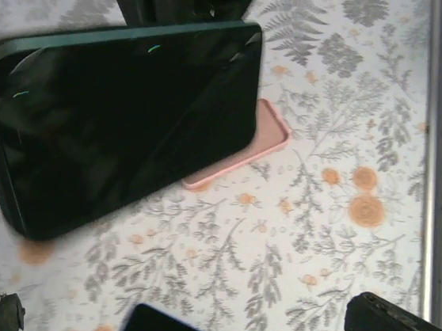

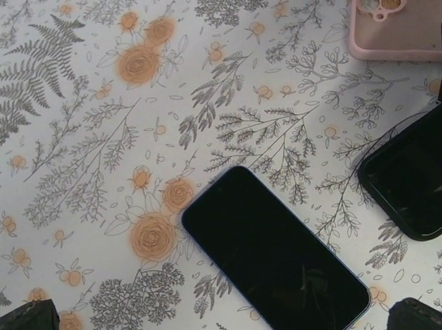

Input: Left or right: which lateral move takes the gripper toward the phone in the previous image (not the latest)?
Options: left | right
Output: left
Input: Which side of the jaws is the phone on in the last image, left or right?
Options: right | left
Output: right
